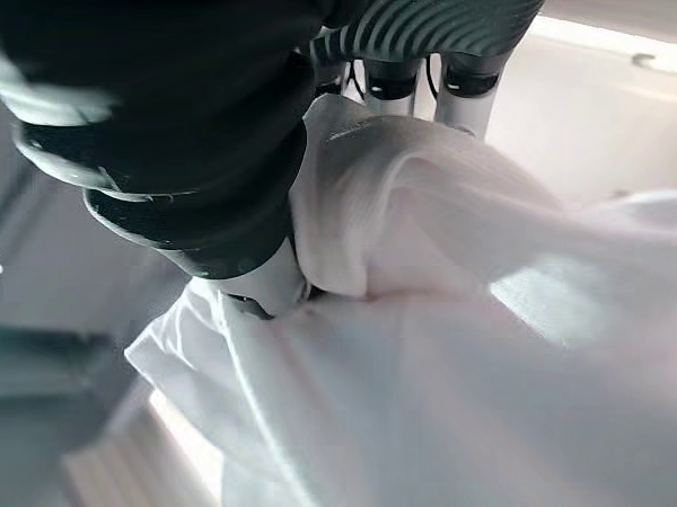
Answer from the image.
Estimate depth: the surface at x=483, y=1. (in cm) 8.8
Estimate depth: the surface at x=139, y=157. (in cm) 6.4
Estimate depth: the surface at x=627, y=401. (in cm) 11.2
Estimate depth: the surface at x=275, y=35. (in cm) 5.9
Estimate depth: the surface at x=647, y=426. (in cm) 11.0
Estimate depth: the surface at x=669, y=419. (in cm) 10.9
